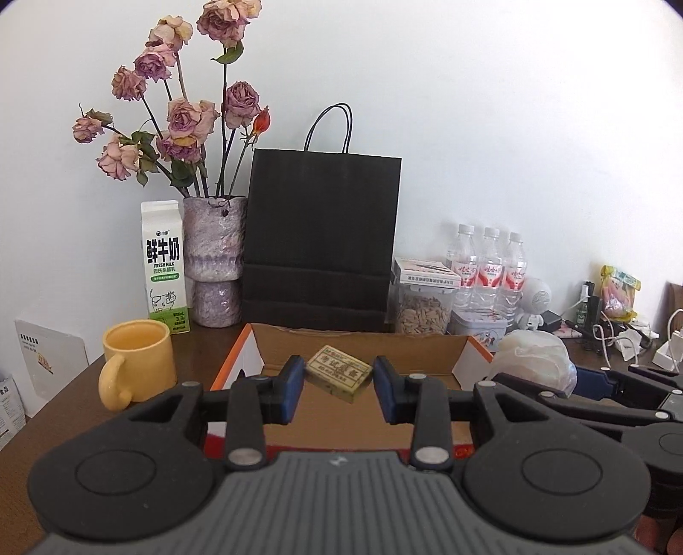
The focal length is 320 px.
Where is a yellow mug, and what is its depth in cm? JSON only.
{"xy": [137, 363], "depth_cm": 30.9}
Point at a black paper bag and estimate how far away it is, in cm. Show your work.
Pixel: (320, 239)
Edge pixels: (247, 209), (394, 222)
Size in pixels = sqrt((394 - 247)**2 + (222 - 209)**2) = 148 px
True size ~ 24.5 cm
Depth = focal length * true size / size in pixels = 320 * 24.5 / 148 = 53.0 cm
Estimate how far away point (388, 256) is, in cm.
52.0
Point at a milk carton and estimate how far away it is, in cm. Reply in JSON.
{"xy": [164, 265], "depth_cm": 47.5}
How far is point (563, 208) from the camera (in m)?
0.612
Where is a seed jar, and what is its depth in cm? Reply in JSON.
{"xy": [423, 308], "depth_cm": 54.8}
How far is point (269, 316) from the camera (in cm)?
55.5
